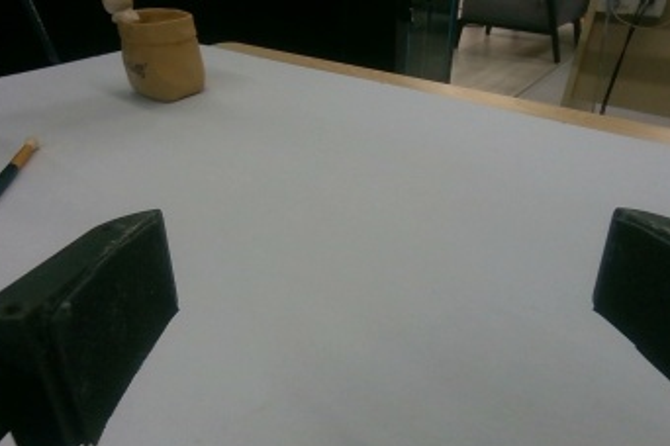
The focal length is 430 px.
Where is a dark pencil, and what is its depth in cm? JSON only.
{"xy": [6, 175], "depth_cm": 31.1}
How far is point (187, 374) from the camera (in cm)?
18.1
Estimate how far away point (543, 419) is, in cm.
16.1
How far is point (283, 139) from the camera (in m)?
0.370
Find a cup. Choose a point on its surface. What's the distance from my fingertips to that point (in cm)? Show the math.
Where the fingertips would meet: pixel (387, 259), depth ~ 11.2 cm
Cup: pixel (159, 44), depth ~ 41.2 cm
Forward = object depth - fingertip depth = 41.2 - 11.2 = 30.0 cm
Right of the fingertips ~ -19.8 cm
Down from the fingertips ~ -19.3 cm
Distance = sqrt(forward**2 + right**2 + down**2) = sqrt(30.0**2 + (-19.8)**2 + (-19.3)**2) = 40.8 cm
